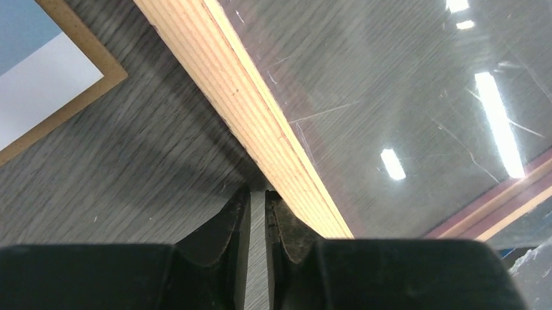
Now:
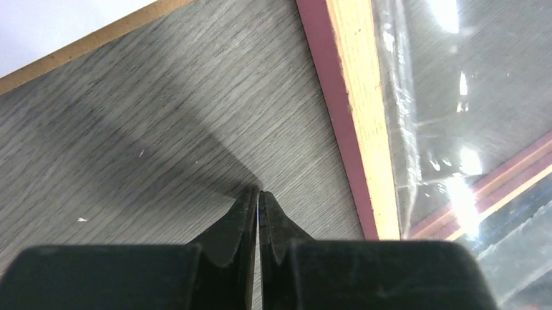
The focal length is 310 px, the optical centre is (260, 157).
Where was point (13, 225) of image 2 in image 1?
hidden
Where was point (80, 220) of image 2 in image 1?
hidden
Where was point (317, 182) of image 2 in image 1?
hidden
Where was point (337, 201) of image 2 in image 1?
hidden
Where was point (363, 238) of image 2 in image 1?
hidden
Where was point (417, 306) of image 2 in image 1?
on the gripper
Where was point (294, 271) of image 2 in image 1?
on the gripper
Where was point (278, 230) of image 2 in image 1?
on the gripper
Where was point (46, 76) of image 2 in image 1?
out of view
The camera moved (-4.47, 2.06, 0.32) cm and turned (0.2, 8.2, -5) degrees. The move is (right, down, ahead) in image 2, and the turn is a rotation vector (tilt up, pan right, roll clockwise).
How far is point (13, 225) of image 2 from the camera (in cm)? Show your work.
In image 1: hidden, so can't triangulate
Estimated depth ~ 10.8 cm
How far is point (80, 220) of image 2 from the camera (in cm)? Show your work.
In image 1: hidden, so can't triangulate
Estimated depth ~ 11.9 cm
